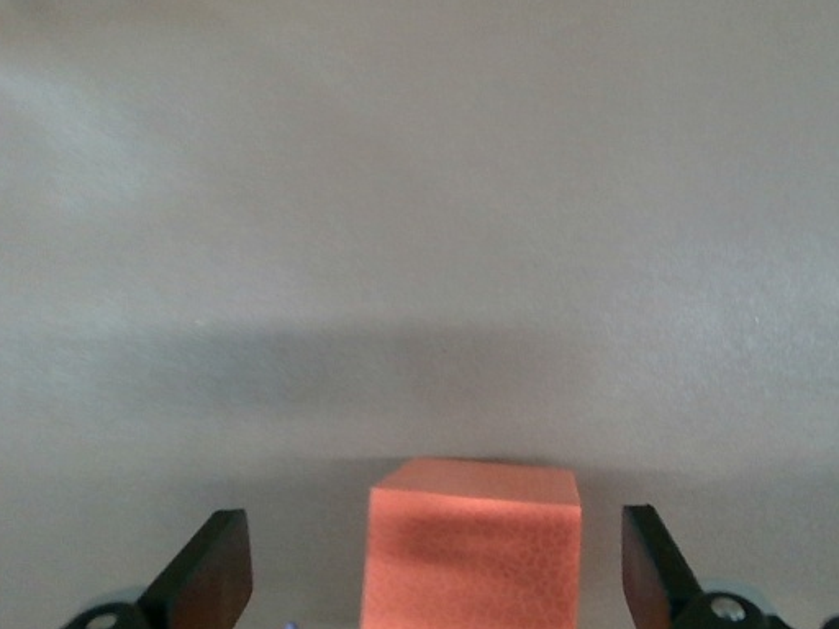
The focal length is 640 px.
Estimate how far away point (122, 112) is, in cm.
26.7
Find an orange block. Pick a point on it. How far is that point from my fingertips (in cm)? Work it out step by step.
Where the fingertips would meet: pixel (437, 515), depth ≈ 16.4 cm
Orange block: pixel (472, 547), depth ≈ 17.3 cm
Forward = object depth - fingertip depth = 17.3 - 16.4 = 0.9 cm
Right of the fingertips ≈ 0.9 cm
Down from the fingertips ≈ 1.2 cm
Straight-line distance = √(forward² + right² + down²) = √(0.9² + 0.9² + 1.2²) = 1.7 cm
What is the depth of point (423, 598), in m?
0.172
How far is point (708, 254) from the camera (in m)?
0.237
